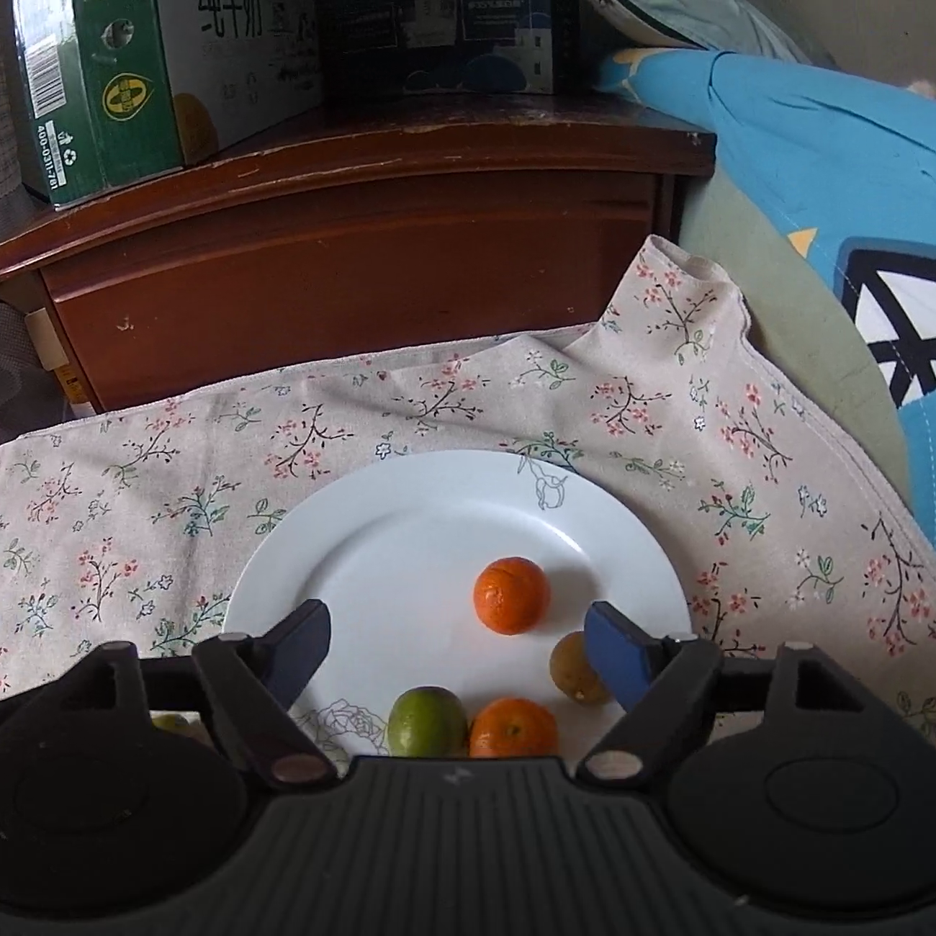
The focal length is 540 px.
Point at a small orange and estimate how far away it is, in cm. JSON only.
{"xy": [513, 590], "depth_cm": 21.5}
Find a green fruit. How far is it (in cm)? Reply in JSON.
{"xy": [428, 719], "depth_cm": 17.5}
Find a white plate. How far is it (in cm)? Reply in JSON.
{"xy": [392, 544], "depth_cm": 26.1}
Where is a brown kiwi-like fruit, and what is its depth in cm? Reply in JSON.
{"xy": [572, 674], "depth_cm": 18.8}
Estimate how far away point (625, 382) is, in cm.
33.5
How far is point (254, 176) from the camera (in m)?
0.25
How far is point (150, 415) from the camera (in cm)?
34.4
